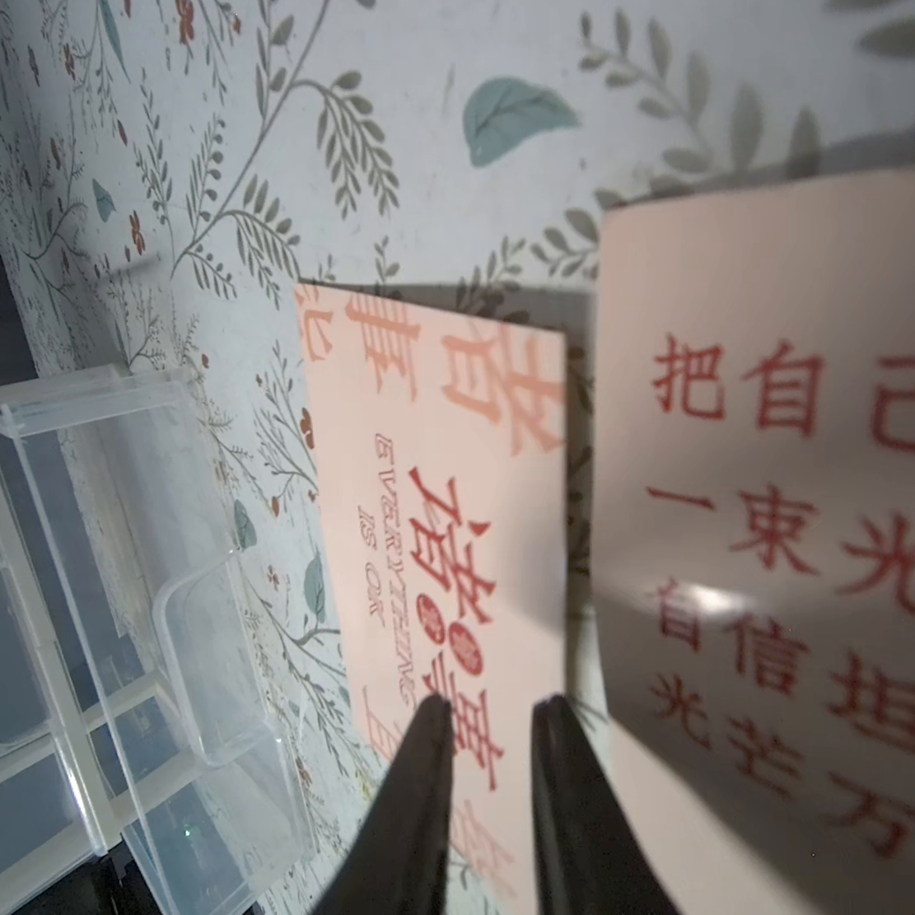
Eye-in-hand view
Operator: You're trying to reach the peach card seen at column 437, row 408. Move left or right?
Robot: left
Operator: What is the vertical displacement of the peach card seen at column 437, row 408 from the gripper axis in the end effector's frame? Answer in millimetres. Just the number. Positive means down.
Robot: -37
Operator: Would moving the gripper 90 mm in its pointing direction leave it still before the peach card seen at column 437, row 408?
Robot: no
